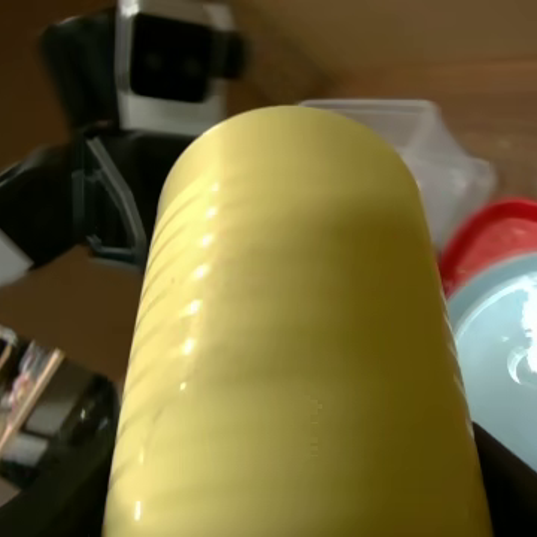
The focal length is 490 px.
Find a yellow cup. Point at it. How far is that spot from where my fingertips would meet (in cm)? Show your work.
Where the fingertips would meet: at (291, 445), depth ~ 9.5 cm
Yellow cup: at (296, 425), depth ~ 6.6 cm
Forward = object depth - fingertip depth = 6.6 - 9.5 = -2.9 cm
Right of the fingertips ~ 0.1 cm
Down from the fingertips ~ -1.3 cm
Total distance = sqrt(forward**2 + right**2 + down**2) = sqrt((-2.9)**2 + 0.1**2 + (-1.3)**2) = 3.2 cm
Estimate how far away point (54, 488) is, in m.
0.065
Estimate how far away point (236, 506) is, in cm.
6.2
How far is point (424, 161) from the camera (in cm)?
46.6
